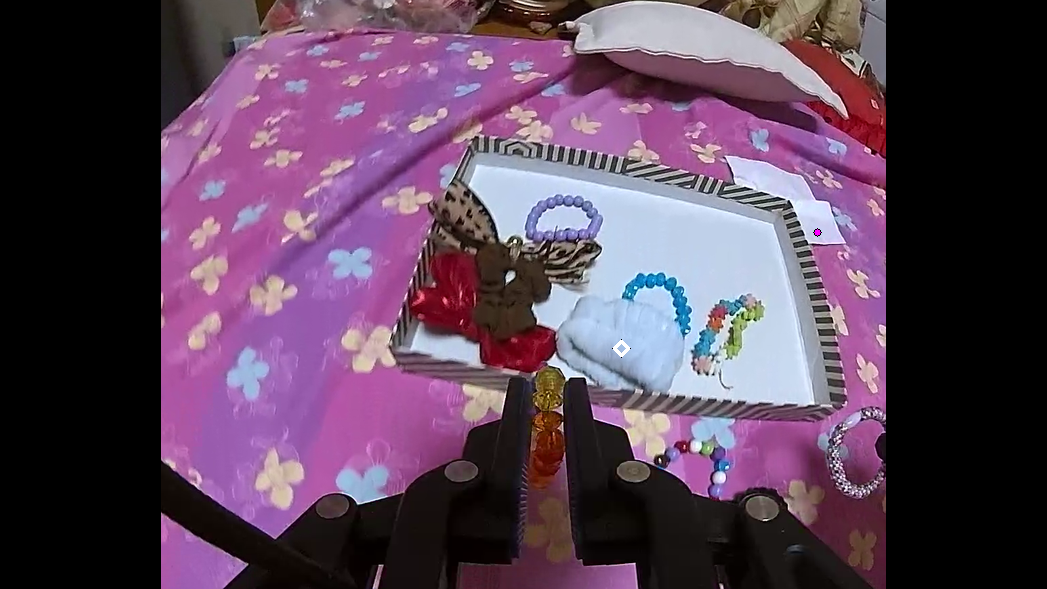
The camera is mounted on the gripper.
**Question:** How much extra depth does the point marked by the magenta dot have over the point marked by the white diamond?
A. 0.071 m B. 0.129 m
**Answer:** B. 0.129 m

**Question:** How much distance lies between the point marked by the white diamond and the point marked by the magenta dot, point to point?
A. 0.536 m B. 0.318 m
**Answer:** B. 0.318 m

